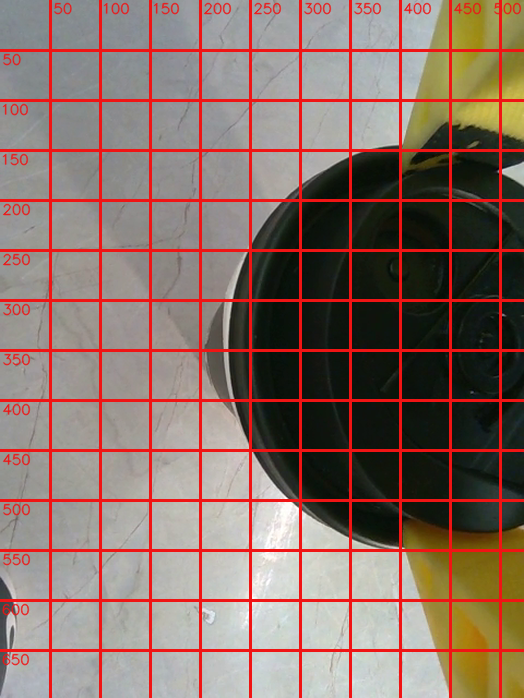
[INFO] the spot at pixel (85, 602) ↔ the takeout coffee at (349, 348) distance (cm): 17.2
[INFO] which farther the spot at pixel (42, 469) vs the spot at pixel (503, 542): spot at pixel (42, 469)
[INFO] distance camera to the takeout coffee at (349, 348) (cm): 7.5
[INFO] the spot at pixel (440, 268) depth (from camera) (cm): 8.6
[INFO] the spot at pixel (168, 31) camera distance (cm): 19.1
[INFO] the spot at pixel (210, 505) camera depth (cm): 19.4
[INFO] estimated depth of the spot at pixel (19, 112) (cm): 17.3
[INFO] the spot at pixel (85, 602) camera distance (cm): 17.8
